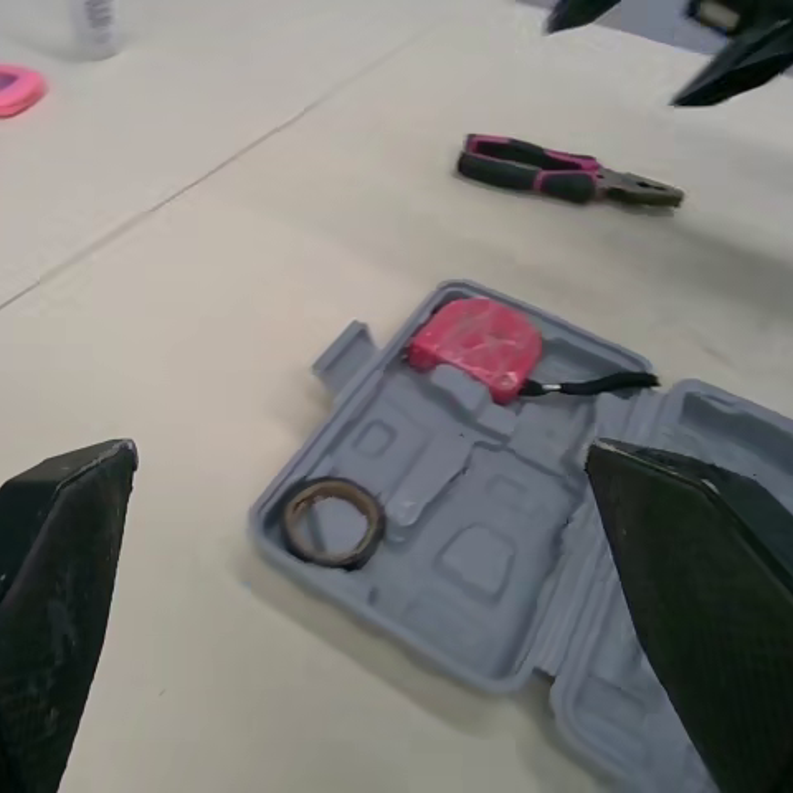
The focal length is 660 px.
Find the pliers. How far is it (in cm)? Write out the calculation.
Pixel: (560, 170)
Edge pixels: (460, 153), (681, 199)
Size in pixels = sqrt((681 - 460)^2 + (199 - 153)^2) = 226 px
Physical size: about 15.3 cm
Distance = focal length * physical size / size in pixels = 660 * 15.3 / 226 = 44.7 cm
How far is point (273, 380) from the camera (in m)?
0.332
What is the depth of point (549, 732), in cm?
22.8
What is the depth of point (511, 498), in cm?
28.8
